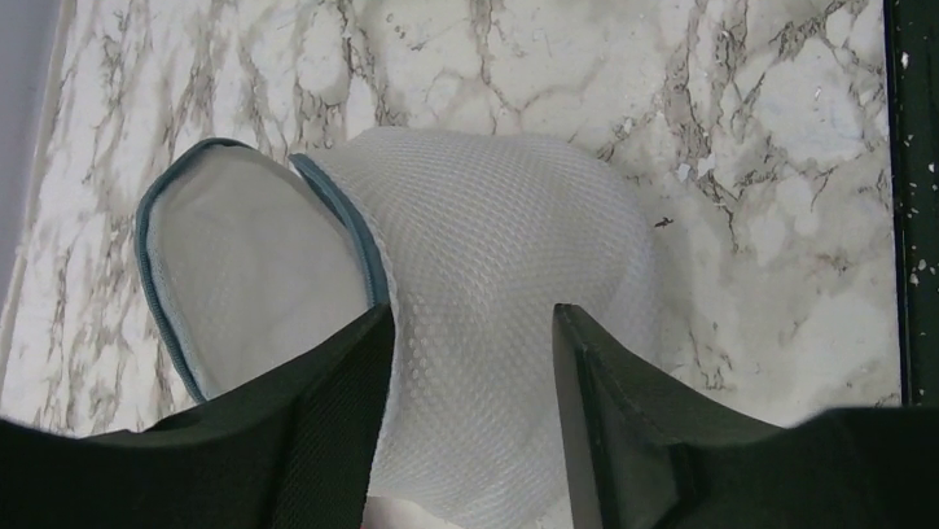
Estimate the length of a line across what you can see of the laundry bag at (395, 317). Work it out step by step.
True span ≈ 14.2 cm
Edge pixels: (385, 496), (407, 128)
Span in the image = √((407 − 385)² + (496 − 128)²) = 369 px
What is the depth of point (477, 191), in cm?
20.3
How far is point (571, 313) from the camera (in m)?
0.135
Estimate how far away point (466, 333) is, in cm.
17.9
